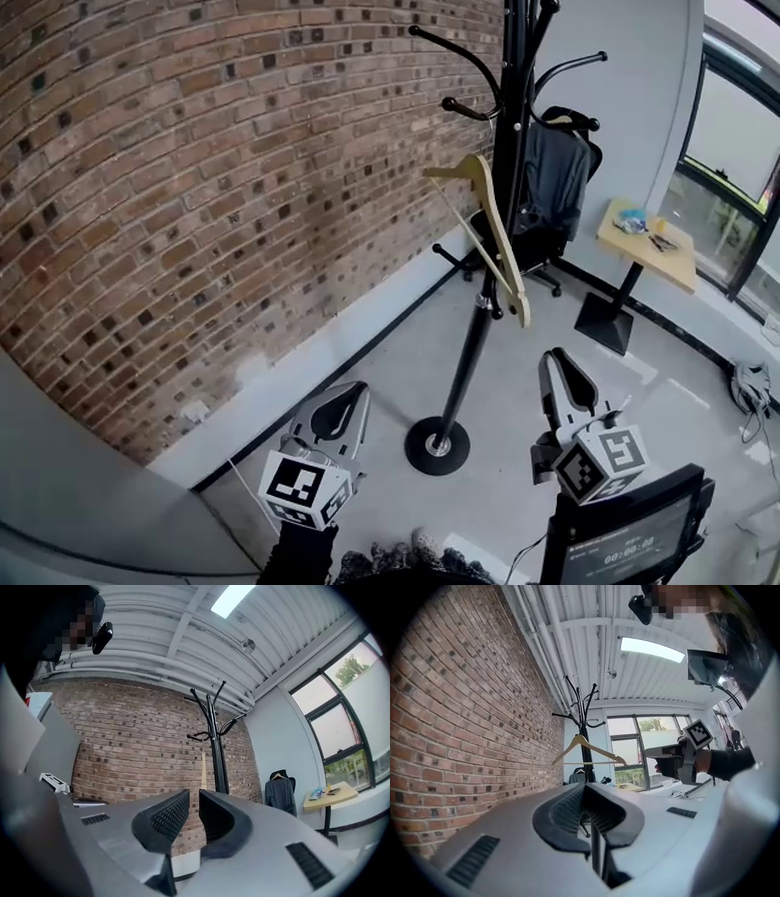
[request] please estimate depth for point 616,766
Tell me briefly.
[reply] Looking through the camera, point 616,766 is about 7.4 feet away.
[request] Could you estimate how far point 621,717 is from the camera? Tell me briefly.
[reply] The image puts point 621,717 at a depth of 8.6 feet.
[request] Which sits further from the lens, the rack at pixel 583,716 or point 651,716? Use a full sentence.
[reply] Of point 651,716 and the rack at pixel 583,716, the more remote from the camera is point 651,716.
[request] Which is nearer to the camera, would you say: point 558,687 or point 652,765? Use a full sentence.
[reply] Of point 558,687 and point 652,765, the shallower in depth is point 558,687.
[request] Any idea how far point 651,716 is from the rack at pixel 583,716? Use a full sentence.
[reply] As the crow flies, point 651,716 to the rack at pixel 583,716 is 10.2 feet.
